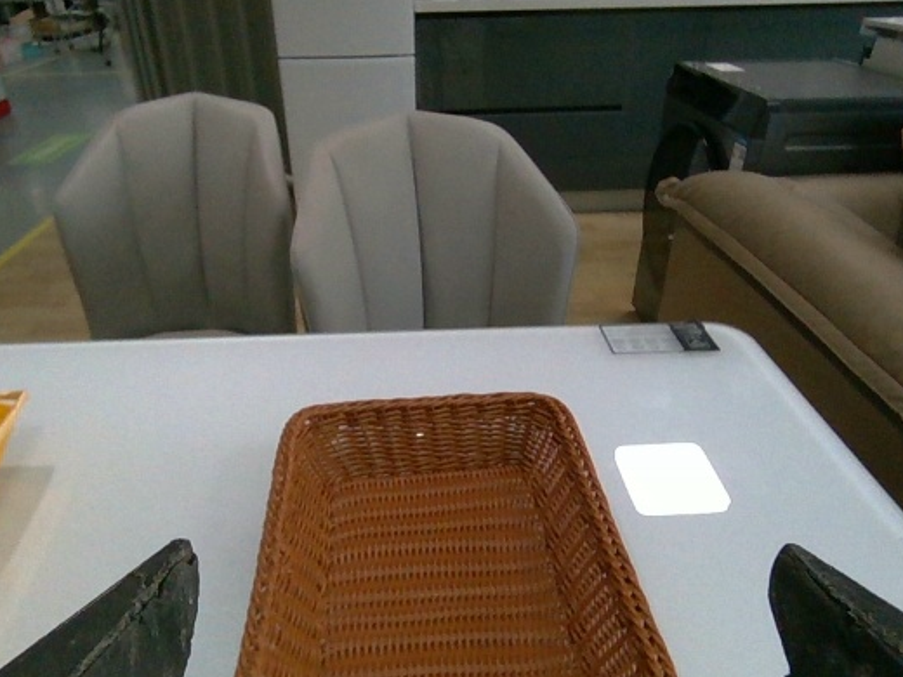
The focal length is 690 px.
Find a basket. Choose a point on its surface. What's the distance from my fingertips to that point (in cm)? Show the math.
Where the fingertips would meet: pixel (481, 562), depth ~ 10.0 cm
Basket: pixel (452, 641), depth ~ 47.1 cm
Ahead = object depth - fingertip depth = 47.1 - 10.0 = 37.1 cm
Right of the fingertips ~ 0.9 cm
Down from the fingertips ~ 13.7 cm
Total distance = sqrt(ahead**2 + right**2 + down**2) = sqrt(37.1**2 + 0.9**2 + 13.7**2) = 39.6 cm
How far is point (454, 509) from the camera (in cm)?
58.3
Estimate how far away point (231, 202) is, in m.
1.33
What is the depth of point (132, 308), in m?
1.44
